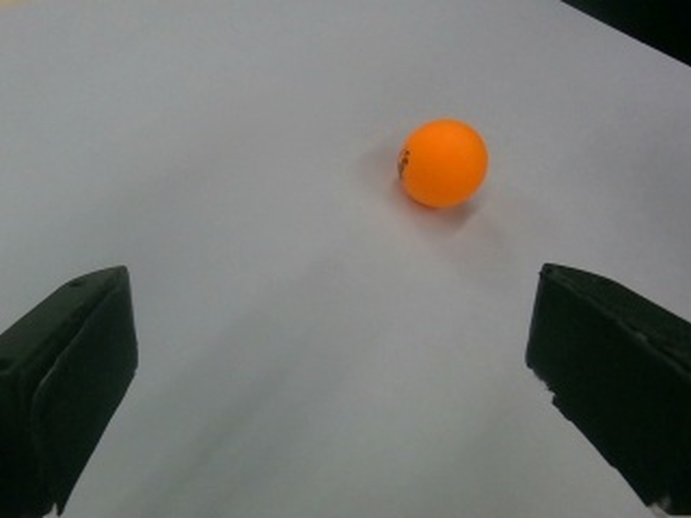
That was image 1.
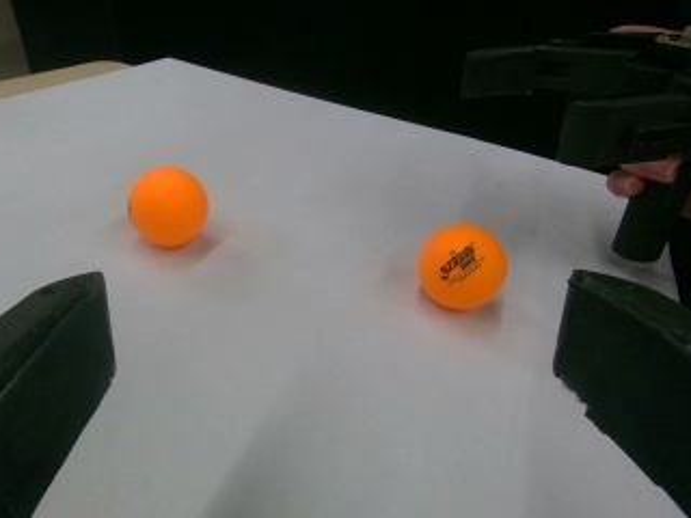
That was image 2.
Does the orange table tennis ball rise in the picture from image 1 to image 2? no
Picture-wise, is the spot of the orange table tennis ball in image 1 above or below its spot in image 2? above
